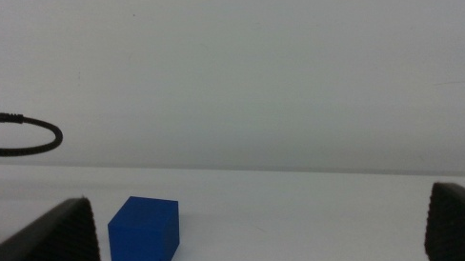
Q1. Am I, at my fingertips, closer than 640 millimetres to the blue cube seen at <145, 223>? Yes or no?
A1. Yes

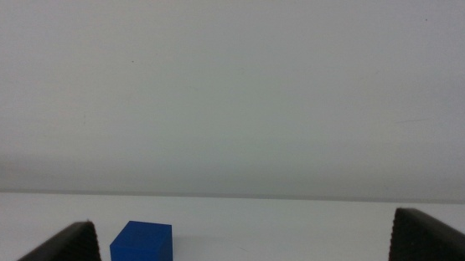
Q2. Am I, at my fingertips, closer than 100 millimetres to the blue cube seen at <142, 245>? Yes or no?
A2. No

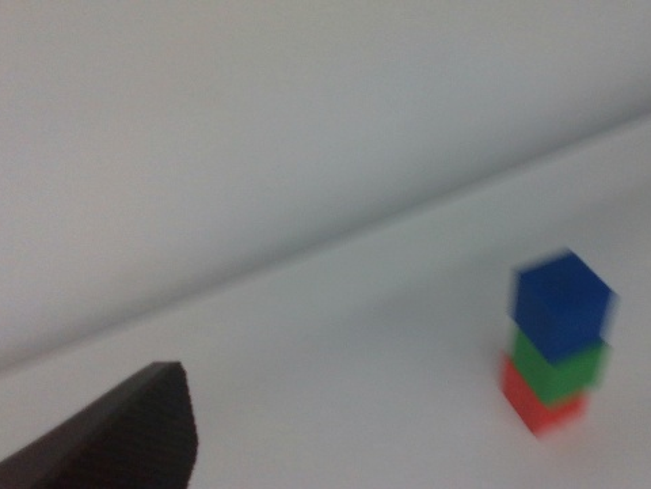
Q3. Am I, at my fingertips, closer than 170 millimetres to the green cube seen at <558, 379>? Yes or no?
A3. No

